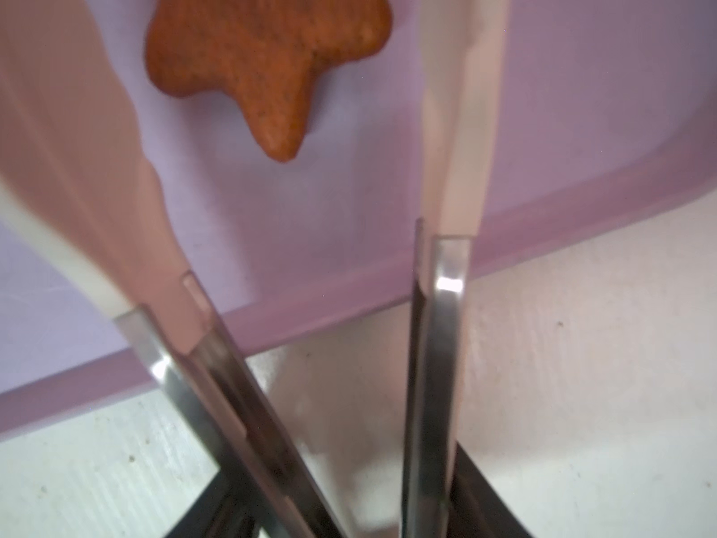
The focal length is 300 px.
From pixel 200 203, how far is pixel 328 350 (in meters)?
0.054

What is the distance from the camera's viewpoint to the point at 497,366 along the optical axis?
9.7 cm

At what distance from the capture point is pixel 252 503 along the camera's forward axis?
0.064 m

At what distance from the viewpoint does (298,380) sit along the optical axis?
96mm

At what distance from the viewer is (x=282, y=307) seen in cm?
8.8

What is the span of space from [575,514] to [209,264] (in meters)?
0.148

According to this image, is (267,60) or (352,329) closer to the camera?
(267,60)

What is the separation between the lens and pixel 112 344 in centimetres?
9.1

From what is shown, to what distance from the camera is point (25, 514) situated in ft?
0.339

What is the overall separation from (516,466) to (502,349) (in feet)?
0.136

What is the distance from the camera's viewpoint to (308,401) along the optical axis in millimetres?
97

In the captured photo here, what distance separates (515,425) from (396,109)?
100 mm

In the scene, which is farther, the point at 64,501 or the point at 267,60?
the point at 64,501

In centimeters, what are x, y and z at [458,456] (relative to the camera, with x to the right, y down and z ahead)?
(2.5, 4.4, 7.6)

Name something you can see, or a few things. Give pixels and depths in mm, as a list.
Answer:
- brown star cookie (261, 56): 62 mm
- tray (586, 117): 80 mm

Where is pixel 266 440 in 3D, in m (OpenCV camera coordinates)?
(-0.020, 0.035, 0.065)

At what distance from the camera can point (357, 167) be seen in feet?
0.268

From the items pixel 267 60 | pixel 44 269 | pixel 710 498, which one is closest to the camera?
pixel 267 60
